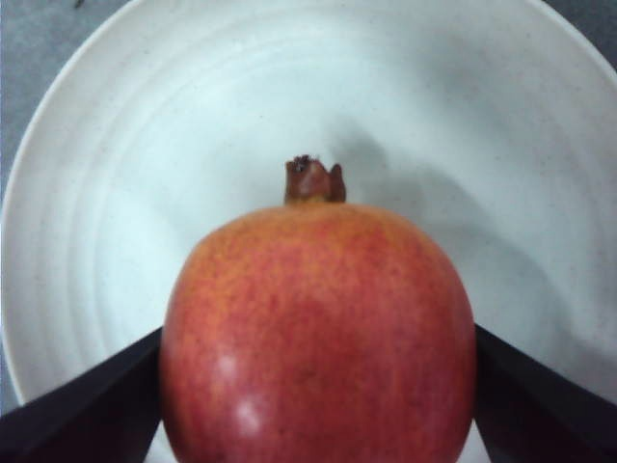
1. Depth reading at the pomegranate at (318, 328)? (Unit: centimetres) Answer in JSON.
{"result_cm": 7.6}
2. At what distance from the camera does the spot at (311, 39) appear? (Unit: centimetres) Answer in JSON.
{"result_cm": 14.3}
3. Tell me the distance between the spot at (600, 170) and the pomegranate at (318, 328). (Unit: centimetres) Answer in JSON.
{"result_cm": 10.7}
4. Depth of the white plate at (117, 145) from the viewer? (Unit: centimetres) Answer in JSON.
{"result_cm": 15.1}
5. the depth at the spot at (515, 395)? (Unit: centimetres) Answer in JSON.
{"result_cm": 9.2}
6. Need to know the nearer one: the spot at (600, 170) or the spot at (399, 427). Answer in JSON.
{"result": "spot at (399, 427)"}
